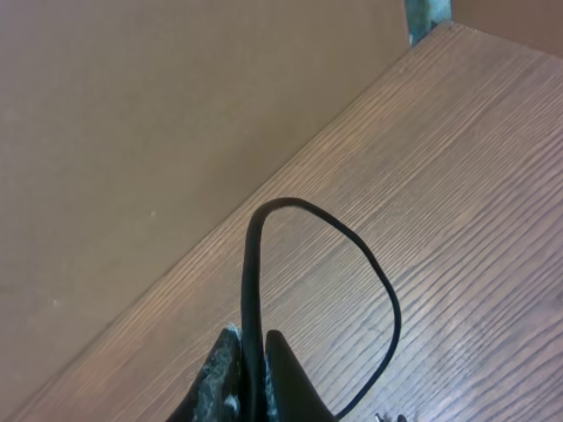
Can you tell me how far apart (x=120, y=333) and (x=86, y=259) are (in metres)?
0.159

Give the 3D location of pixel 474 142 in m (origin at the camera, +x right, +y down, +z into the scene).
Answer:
(0.248, -0.088, 0.501)

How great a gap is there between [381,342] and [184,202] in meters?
0.319

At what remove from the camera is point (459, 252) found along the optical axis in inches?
17.69

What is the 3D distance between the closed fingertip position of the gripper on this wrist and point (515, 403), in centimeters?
38.4

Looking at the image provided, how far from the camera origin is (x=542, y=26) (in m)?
0.495

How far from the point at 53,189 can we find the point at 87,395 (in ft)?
1.133

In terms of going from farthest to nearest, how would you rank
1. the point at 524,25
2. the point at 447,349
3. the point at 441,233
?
the point at 524,25 → the point at 441,233 → the point at 447,349

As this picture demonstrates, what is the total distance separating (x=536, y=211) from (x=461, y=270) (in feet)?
0.342

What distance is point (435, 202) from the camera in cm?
48.7

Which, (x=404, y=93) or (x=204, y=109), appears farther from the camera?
(x=404, y=93)

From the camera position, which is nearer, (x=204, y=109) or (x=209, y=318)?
(x=204, y=109)

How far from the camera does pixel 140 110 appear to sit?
0.426 m

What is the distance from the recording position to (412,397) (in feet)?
1.320

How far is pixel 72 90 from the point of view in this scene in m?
0.373

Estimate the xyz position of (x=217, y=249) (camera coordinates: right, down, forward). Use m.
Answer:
(-0.101, 0.060, 0.592)

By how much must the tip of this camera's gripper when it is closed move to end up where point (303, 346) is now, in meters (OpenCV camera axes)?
(0.032, 0.133, 0.377)

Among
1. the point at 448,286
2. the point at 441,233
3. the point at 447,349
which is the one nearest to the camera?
the point at 447,349

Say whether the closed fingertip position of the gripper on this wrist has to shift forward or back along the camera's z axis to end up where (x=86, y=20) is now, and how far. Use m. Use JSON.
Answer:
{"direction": "forward", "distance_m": 0.250}

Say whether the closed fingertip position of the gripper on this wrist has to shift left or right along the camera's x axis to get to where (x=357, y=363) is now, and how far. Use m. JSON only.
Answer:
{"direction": "right", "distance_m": 0.091}

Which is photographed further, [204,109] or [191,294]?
[191,294]

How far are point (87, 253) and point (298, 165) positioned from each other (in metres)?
0.332

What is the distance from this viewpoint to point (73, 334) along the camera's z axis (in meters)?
0.574

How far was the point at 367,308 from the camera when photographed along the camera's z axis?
461 mm

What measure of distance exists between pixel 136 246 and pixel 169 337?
0.143m

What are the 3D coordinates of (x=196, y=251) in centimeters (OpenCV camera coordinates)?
(-13.8, 6.5, 60.9)

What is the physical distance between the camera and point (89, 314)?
0.568 metres
